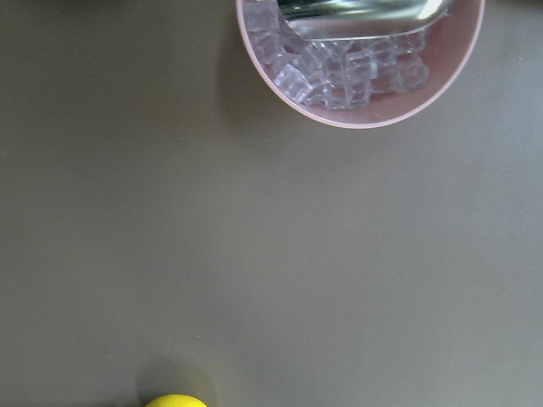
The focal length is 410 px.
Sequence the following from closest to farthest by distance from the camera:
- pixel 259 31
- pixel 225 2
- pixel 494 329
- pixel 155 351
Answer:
pixel 259 31
pixel 225 2
pixel 155 351
pixel 494 329

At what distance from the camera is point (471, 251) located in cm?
48.3

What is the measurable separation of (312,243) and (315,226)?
20 mm

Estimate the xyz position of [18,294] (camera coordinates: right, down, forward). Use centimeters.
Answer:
(-25.5, 9.2, 41.1)

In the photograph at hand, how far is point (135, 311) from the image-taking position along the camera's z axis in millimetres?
434

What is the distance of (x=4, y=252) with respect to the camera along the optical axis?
1.317 ft

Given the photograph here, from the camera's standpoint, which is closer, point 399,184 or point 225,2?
point 225,2

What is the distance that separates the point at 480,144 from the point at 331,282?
0.742 ft

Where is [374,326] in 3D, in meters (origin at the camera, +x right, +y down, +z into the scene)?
(0.120, 0.144, 0.483)

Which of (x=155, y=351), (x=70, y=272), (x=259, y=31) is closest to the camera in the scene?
(x=259, y=31)

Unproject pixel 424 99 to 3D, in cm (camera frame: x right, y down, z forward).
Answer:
(12.8, -8.7, 34.4)

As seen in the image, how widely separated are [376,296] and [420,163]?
0.522 feet

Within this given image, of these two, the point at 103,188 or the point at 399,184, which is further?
the point at 399,184

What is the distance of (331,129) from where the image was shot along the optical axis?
428 mm

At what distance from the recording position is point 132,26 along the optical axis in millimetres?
379

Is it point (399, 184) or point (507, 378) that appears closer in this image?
point (399, 184)

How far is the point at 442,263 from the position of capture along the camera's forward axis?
48.0cm

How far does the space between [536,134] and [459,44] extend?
19.8 cm

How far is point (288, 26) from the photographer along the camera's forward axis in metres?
0.333

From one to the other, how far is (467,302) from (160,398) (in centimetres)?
37.2

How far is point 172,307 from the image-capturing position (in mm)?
440

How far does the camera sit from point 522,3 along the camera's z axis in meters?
0.434

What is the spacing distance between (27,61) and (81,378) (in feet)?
1.066
